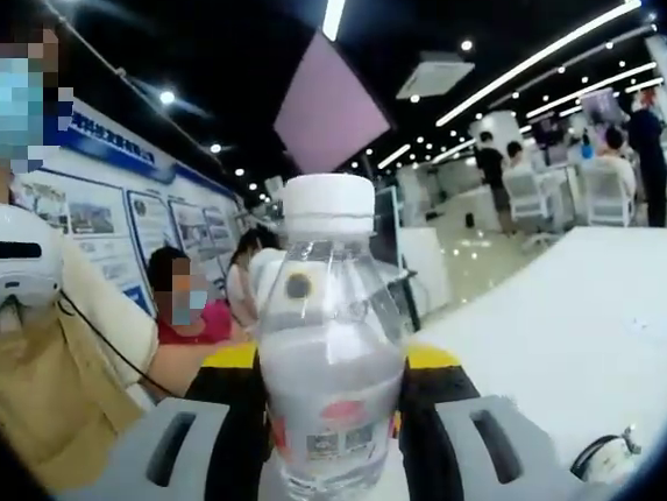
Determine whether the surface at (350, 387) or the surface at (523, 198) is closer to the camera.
surface at (350, 387)
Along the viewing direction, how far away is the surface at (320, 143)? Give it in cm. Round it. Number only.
79
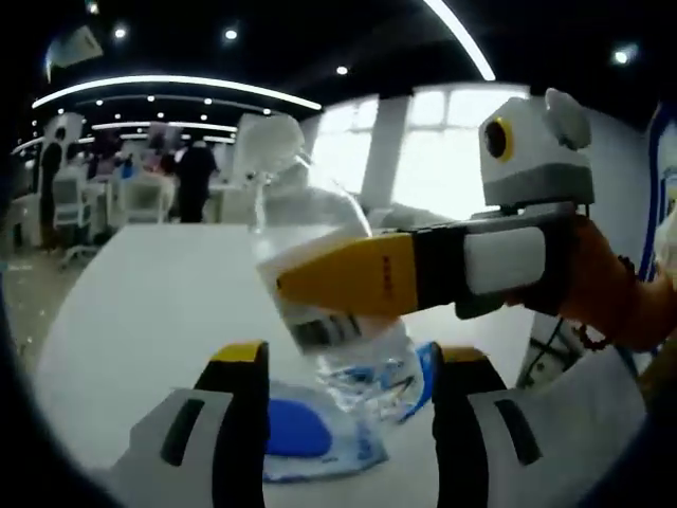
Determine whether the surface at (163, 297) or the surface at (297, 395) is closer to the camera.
surface at (297, 395)
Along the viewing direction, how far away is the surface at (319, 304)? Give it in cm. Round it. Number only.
7
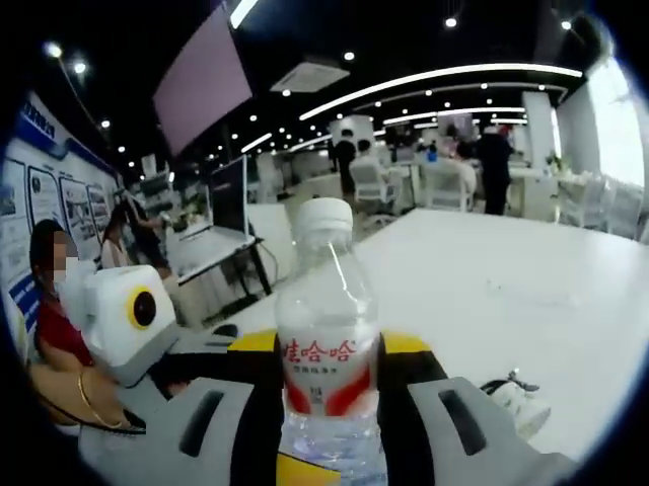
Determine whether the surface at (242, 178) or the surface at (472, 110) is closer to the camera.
surface at (242, 178)
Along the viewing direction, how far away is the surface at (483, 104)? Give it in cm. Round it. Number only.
340
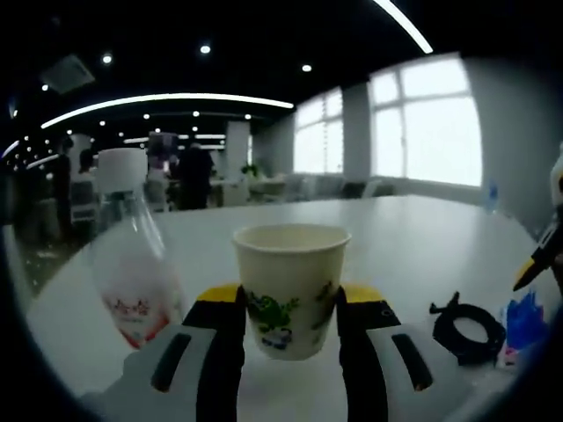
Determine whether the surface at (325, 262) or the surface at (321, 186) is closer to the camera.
surface at (325, 262)
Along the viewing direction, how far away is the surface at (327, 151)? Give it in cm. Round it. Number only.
352
